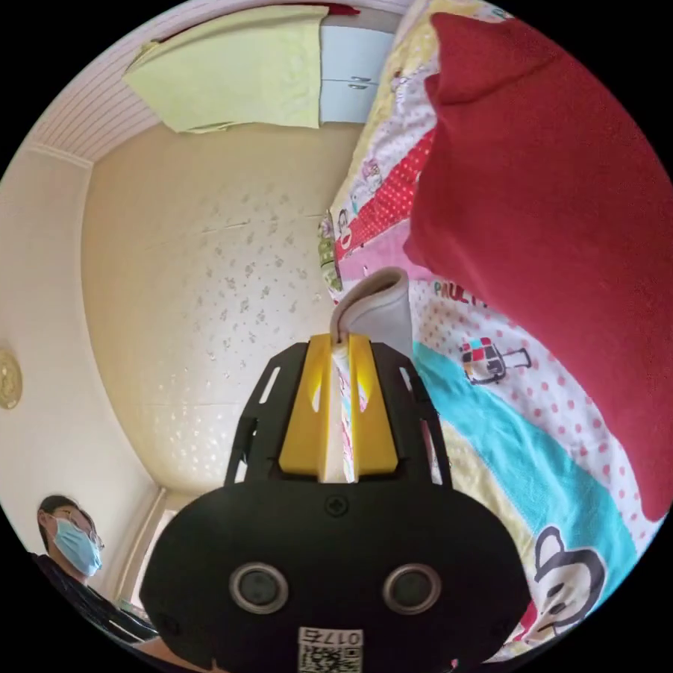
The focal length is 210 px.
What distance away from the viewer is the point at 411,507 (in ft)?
0.134

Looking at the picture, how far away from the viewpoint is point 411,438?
64 mm

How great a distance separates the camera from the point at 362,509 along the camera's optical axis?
42 millimetres

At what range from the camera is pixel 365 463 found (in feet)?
0.192

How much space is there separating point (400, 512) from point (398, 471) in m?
0.017

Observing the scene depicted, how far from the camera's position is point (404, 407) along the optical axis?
0.075 metres

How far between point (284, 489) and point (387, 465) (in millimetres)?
32

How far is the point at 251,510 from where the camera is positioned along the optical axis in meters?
0.040

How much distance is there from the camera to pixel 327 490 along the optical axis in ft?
0.151

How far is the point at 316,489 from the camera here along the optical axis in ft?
0.152

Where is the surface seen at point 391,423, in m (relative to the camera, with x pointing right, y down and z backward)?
(0.020, 0.031, -0.070)

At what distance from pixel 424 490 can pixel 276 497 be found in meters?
0.040

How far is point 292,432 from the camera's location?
67 millimetres

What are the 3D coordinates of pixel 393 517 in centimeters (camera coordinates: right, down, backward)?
(1.5, 4.5, -3.9)

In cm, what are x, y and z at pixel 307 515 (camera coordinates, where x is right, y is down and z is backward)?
(-0.7, 4.5, -4.0)
